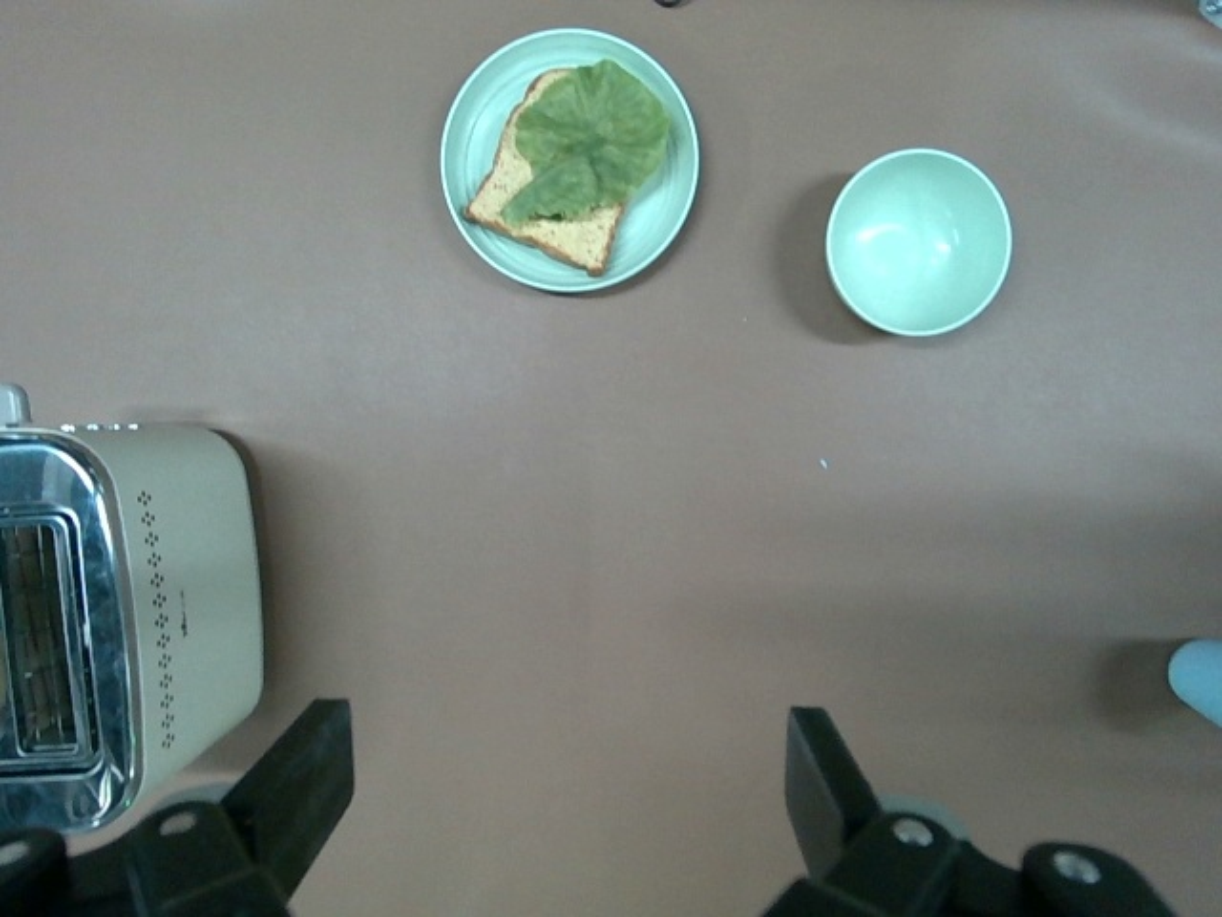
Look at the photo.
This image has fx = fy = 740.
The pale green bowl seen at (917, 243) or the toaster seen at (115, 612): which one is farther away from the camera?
The pale green bowl is further.

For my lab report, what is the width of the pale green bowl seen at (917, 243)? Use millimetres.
roughly 136 mm

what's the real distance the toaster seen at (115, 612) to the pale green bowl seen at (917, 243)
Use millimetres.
615 mm

